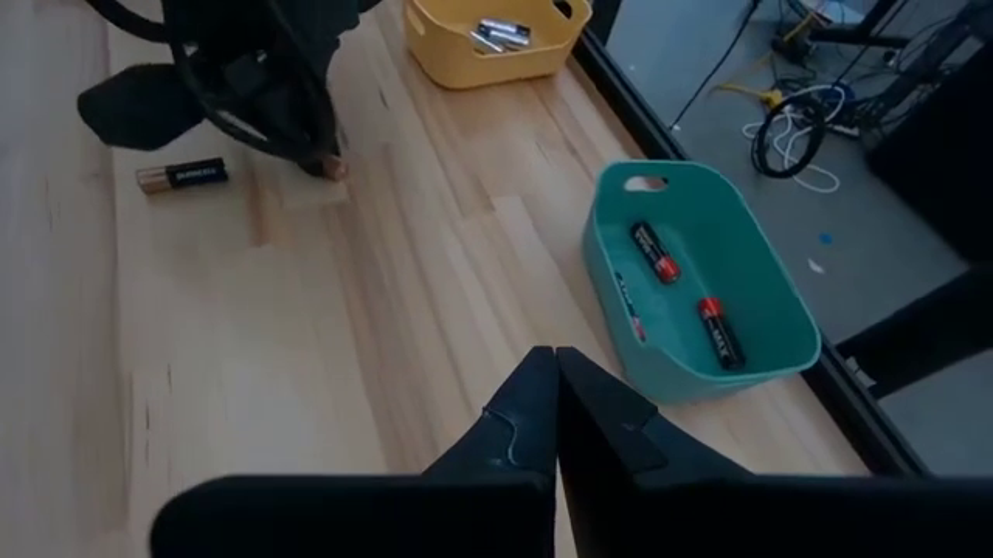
* **farther one between the silvery battery at pixel column 505, row 25 and the yellow bin at pixel column 450, row 53:** the silvery battery
* **the teal plastic bin at pixel column 694, row 210 grasp width:** 11.1 cm
